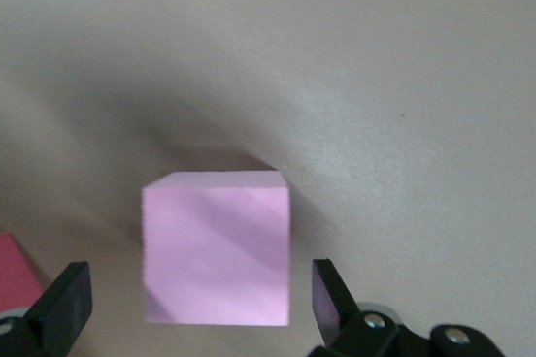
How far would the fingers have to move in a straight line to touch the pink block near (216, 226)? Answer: Approximately 1.8 cm.
